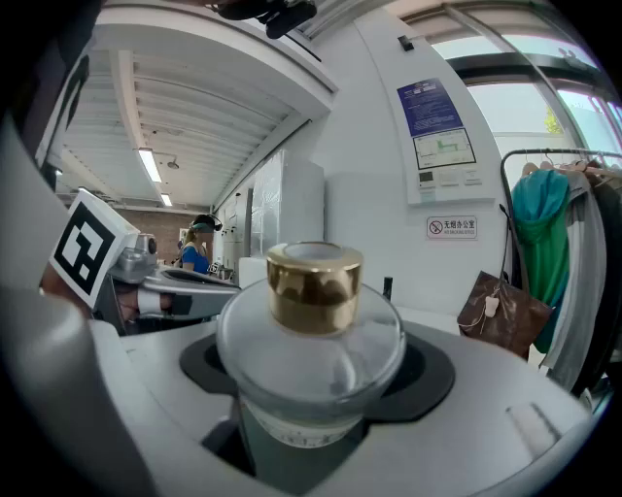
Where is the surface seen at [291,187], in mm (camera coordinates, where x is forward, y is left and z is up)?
(798, 125, 332)

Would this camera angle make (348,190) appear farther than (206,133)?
No

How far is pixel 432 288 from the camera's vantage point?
0.58 metres

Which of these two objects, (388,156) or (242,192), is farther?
(242,192)

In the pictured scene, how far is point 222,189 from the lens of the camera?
3.23m

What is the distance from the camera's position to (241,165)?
7.597ft

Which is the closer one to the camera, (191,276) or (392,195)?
(191,276)

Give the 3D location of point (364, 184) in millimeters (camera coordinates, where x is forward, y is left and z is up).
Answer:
(852, -325, 384)

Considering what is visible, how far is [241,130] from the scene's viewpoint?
150.7 cm

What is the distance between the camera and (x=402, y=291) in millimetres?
683

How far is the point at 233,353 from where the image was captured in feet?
0.19

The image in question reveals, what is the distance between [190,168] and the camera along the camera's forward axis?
2.11m

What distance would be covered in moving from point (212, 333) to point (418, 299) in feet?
2.75

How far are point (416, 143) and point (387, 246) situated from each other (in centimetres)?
59.2

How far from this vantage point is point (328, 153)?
1.07 m

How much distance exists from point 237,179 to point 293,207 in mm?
2329

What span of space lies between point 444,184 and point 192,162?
10.889 feet

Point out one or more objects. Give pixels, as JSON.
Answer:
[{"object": "round glass bottle", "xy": [311, 348]}]
